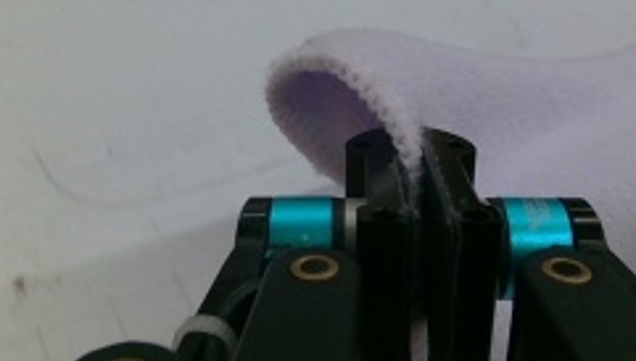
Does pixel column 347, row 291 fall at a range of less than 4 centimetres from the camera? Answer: Nope.
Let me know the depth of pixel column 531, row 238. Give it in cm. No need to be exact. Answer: 8 centimetres.
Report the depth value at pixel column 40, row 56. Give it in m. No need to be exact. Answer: 0.24 metres.
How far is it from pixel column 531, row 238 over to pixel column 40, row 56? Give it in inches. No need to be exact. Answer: 9 inches.
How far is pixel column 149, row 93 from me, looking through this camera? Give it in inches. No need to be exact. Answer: 9 inches.
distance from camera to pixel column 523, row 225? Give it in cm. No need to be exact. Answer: 8 centimetres.
